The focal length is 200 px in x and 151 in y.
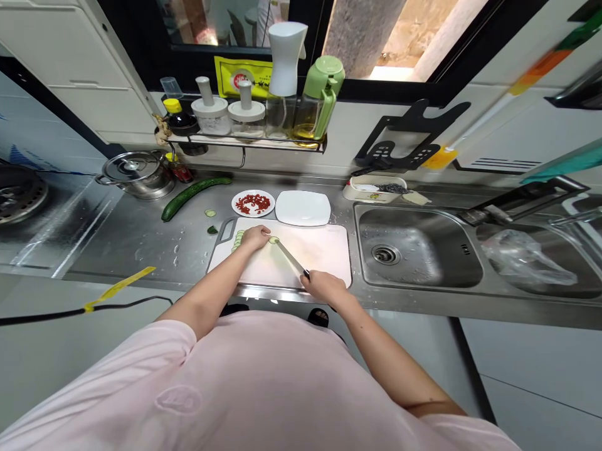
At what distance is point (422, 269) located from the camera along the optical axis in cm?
87.3

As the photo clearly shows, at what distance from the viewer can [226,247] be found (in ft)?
1.849

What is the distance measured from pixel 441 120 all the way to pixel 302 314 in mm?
1335

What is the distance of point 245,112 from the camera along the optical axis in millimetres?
385

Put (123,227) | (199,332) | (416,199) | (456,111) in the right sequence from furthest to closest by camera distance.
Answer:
(416,199) → (123,227) → (456,111) → (199,332)

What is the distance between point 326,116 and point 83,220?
0.817 metres

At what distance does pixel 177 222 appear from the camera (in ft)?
1.943

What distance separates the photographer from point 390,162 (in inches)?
23.36

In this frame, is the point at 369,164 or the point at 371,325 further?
the point at 369,164

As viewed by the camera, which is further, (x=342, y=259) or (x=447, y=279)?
(x=447, y=279)

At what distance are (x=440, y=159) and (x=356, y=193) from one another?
0.236 meters

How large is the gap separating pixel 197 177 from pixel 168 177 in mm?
124

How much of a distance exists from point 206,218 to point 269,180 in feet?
0.991

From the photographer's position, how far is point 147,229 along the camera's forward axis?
56.4 cm

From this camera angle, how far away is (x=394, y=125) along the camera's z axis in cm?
51.3

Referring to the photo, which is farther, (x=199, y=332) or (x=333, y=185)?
(x=333, y=185)

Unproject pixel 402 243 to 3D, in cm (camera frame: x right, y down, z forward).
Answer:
(40.7, 9.9, 91.3)

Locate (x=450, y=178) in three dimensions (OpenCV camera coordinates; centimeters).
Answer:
(49.1, -21.2, 76.5)

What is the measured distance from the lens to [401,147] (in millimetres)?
609

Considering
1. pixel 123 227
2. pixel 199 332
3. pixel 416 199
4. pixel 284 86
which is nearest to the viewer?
pixel 199 332

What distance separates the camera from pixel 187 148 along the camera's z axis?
46.6 centimetres

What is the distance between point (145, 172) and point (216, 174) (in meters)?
0.259

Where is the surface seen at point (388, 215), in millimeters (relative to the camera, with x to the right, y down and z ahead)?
(370, -61, 945)
